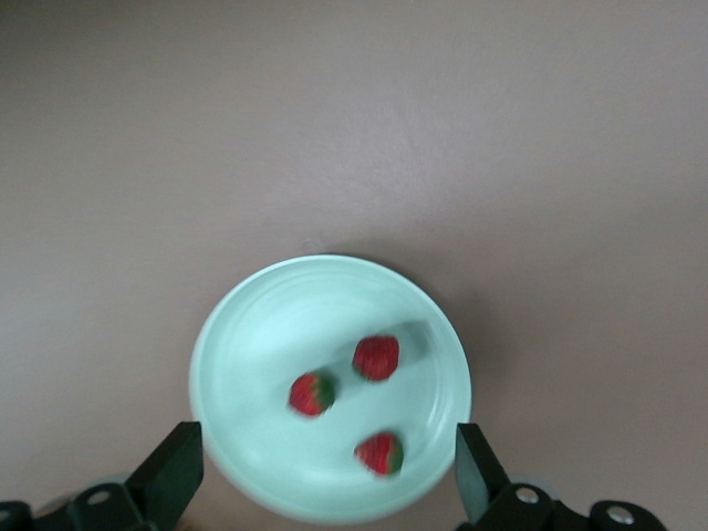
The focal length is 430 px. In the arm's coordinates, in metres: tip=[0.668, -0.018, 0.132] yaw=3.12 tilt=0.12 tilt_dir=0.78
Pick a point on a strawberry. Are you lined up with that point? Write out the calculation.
Strawberry: at (374, 362)
Where the gripper would land: (360, 319)
Error right in the image ~ 0.010 m
Error up in the image ~ -0.023 m
Image right, in the arm's axes = (cos(yaw), sin(yaw)) = (cos(3.12), sin(3.12)) = (-1.000, 0.022)
Image up, in the arm's axes = (-sin(yaw), cos(yaw)) = (-0.022, -1.000)
Move = error right * image right + error up * image up = 0.010 * (-1.000, 0.022) + (-0.023) * (-0.022, -1.000) = (-0.009, 0.023) m
Goal = tip + move = (0.668, -0.018) + (-0.009, 0.023) = (0.659, 0.005) m
Distance to move = sqrt((-0.009)**2 + 0.023**2) = 0.025 m
Lined up (within 0.02 m)? 0.025 >= 0.02, so no
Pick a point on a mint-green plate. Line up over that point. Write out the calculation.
Mint-green plate: at (295, 320)
Where the gripper would land: (360, 319)
Error right in the image ~ -0.048 m
Error up in the image ~ 0.000 m
Image right, in the arm's axes = (cos(yaw), sin(yaw)) = (cos(3.12), sin(3.12)) = (-1.000, 0.022)
Image up, in the arm's axes = (-sin(yaw), cos(yaw)) = (-0.022, -1.000)
Move = error right * image right + error up * image up = -0.048 * (-1.000, 0.022) + 0.000 * (-0.022, -1.000) = (0.048, -0.001) m
Goal = tip + move = (0.668, -0.018) + (0.048, -0.001) = (0.716, -0.019) m
Distance to move = sqrt(0.048**2 + (-0.001)**2) = 0.048 m
Lined up to begin with (within 0.02 m)? 0.048 >= 0.02, so no
